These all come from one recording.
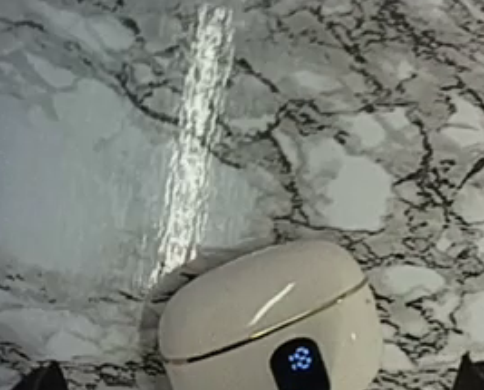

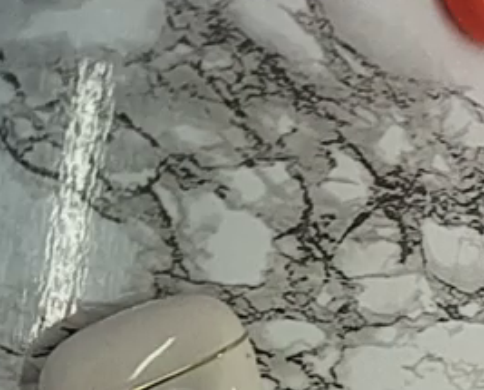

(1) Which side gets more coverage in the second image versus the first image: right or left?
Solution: Right.
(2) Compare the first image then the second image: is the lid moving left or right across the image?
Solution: Left.
